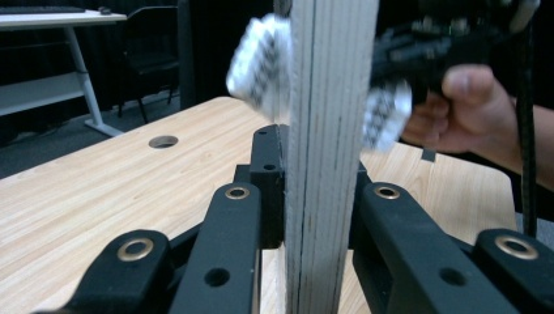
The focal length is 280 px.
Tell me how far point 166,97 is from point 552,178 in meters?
2.42

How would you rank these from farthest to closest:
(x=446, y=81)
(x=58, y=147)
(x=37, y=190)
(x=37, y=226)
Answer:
(x=58, y=147), (x=37, y=190), (x=37, y=226), (x=446, y=81)

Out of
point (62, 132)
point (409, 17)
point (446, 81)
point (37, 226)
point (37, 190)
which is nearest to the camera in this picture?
point (446, 81)

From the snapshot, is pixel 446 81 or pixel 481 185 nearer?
pixel 446 81

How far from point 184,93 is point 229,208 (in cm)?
153.9

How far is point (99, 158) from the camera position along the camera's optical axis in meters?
0.43

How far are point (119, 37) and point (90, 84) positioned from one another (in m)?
0.42

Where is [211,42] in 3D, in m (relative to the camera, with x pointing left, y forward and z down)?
(0.297, 1.298, -0.524)

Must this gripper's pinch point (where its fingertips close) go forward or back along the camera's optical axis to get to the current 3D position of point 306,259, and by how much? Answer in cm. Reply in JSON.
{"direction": "back", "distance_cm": 4.3}

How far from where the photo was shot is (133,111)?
6.768 feet

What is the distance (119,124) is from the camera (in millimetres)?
1863

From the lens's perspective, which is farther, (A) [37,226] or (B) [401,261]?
(A) [37,226]

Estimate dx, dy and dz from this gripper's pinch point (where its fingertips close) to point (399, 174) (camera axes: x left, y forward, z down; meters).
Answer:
(-0.179, 0.320, 0.021)

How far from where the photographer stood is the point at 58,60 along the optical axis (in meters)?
1.61

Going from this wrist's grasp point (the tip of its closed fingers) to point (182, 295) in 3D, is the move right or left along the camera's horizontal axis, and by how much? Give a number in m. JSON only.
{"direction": "left", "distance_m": 0.026}

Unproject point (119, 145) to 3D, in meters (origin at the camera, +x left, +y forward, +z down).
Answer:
(0.262, 0.472, -0.018)

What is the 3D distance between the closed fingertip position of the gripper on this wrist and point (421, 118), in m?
0.19

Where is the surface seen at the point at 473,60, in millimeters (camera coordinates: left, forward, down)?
(-147, 208, -71)

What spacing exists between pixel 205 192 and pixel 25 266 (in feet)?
0.62

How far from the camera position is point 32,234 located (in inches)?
11.79

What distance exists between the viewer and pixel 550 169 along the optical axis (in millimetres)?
268

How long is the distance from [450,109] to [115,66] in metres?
2.18

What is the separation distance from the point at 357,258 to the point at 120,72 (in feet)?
7.22

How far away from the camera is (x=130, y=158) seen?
43.8 cm

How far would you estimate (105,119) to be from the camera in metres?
1.94

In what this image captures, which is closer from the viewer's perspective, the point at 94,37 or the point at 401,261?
the point at 401,261

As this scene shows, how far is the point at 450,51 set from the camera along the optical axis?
0.653 ft
